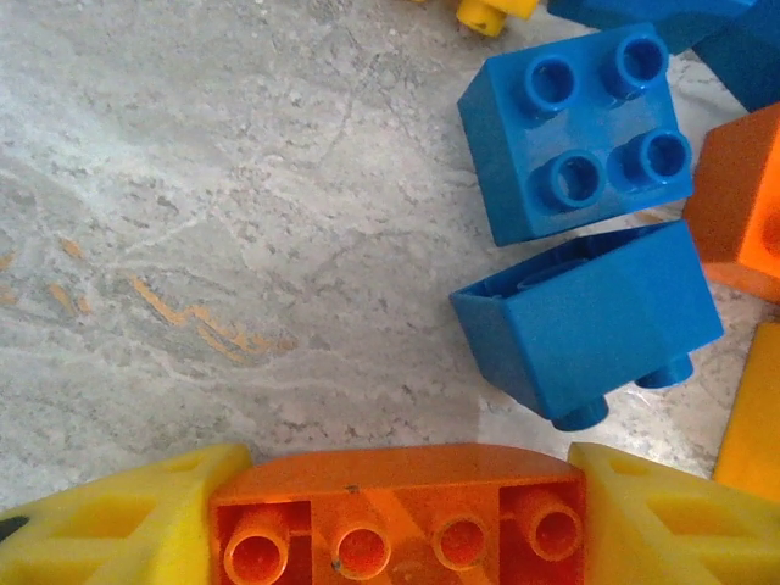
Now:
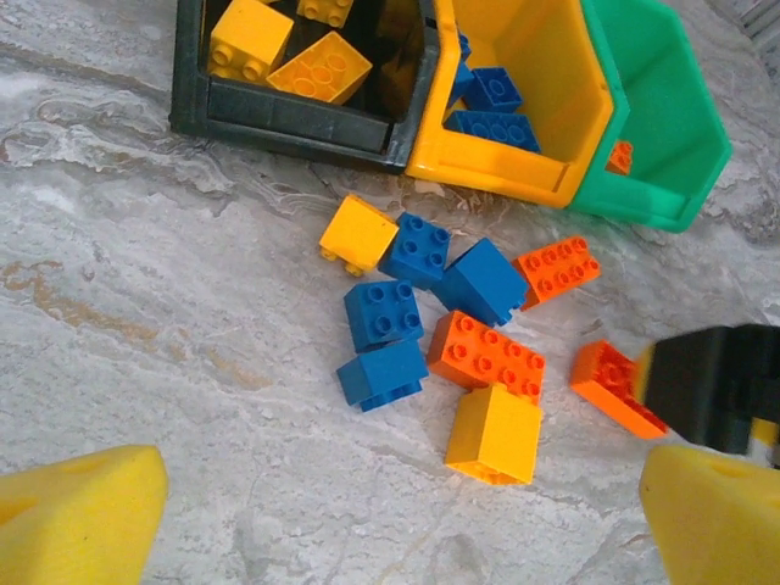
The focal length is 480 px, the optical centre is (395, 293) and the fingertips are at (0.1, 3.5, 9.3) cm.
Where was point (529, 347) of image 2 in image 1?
out of view
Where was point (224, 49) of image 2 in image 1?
out of view
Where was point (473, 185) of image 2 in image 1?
out of view
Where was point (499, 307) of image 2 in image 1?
out of view
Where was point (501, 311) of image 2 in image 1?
out of view
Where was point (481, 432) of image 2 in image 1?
out of view
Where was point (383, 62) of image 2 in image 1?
out of view
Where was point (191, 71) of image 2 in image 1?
out of view
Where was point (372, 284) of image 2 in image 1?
[535, 53]
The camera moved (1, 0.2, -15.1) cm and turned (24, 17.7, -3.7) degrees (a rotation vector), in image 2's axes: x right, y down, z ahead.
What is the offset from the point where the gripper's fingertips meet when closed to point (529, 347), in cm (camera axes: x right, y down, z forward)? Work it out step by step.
In image 1: out of view, so can't triangulate
Estimated depth: about 29.7 cm
Right of the camera = (x - centre x) * depth / focal length = (529 - 395) * 29.7 / 480 = 8.3 cm
Down from the camera = (y - centre y) * depth / focal length = (347 - 293) * 29.7 / 480 = 3.3 cm
Offset = (right, down, depth) - fingertips = (8.3, 3.3, 29.7) - (0.1, 3.5, 9.3) = (8.2, -0.2, 20.4) cm
Between the fingers? no
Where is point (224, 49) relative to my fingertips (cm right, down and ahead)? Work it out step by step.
In image 1: out of view, so can't triangulate
Estimated depth: about 24.0 cm
Right of the camera: about -8.7 cm
Down from the camera: about -12.4 cm
Offset = (right, down, depth) - fingertips = (-8.7, -12.4, 24.0) - (0.1, 3.5, 9.3) = (-8.8, -15.9, 14.7) cm
Between the fingers? no
